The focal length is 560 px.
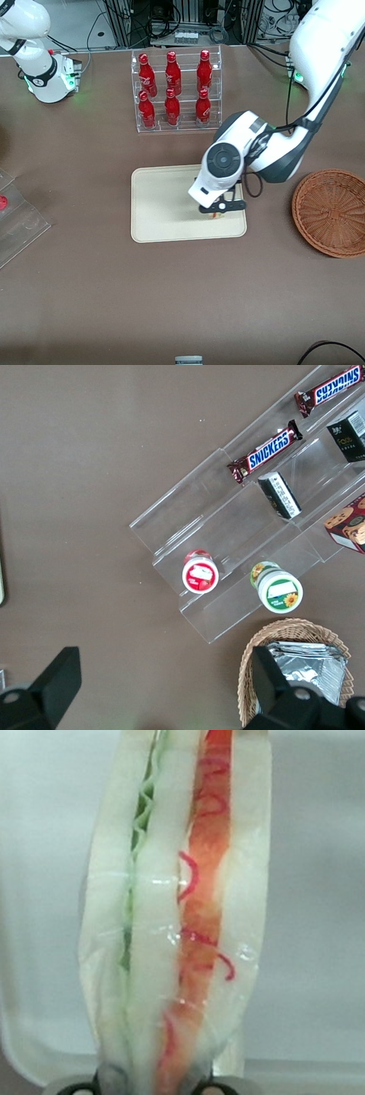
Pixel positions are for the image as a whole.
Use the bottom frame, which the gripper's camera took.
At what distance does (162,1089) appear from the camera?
13.3 centimetres

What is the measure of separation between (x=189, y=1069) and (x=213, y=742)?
0.311 ft

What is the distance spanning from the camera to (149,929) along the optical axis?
0.460 feet

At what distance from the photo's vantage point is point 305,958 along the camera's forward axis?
0.285 metres

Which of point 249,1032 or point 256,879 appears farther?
point 249,1032

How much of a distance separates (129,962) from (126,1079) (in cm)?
2.8

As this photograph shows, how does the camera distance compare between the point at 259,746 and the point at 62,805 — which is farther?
the point at 62,805

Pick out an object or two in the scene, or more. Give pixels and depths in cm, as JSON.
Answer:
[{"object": "sandwich", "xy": [180, 953], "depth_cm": 13.8}]

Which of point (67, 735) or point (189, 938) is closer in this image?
point (189, 938)

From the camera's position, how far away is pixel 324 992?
293 millimetres

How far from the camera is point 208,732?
170 mm

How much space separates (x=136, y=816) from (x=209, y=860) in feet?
0.086

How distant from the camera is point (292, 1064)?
1.037 ft

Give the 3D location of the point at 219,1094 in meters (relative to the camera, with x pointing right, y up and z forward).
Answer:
(0.008, -0.038, 0.120)

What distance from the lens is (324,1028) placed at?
11.95 inches

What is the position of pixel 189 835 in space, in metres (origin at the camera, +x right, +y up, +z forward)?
(0.002, 0.021, 0.147)

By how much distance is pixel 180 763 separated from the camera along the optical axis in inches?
6.39
